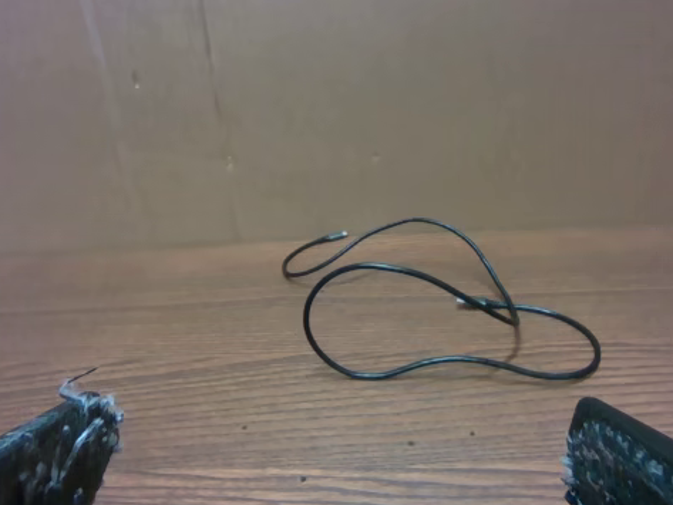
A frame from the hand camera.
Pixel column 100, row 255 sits 65.8 centimeters from the camera.
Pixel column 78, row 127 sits 60.3 centimeters from the camera.
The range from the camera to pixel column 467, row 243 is 59.0 centimeters.
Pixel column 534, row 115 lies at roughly 55.9 centimeters from the camera.
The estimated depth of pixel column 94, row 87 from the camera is 58.1 centimeters.
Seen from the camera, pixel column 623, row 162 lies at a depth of 57.6 centimeters.
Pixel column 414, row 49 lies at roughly 53.7 centimeters from the camera.
